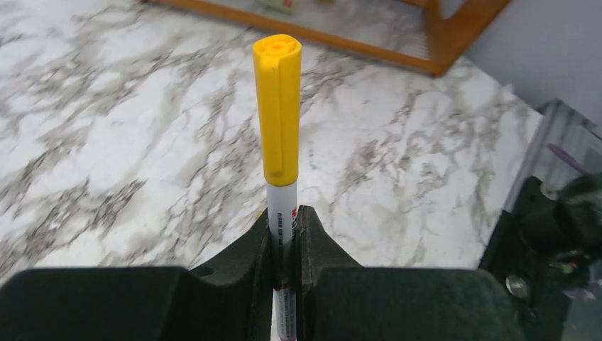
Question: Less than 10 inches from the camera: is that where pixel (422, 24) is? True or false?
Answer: false

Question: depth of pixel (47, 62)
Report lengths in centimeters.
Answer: 37.3

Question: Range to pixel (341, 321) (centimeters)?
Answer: 3.1

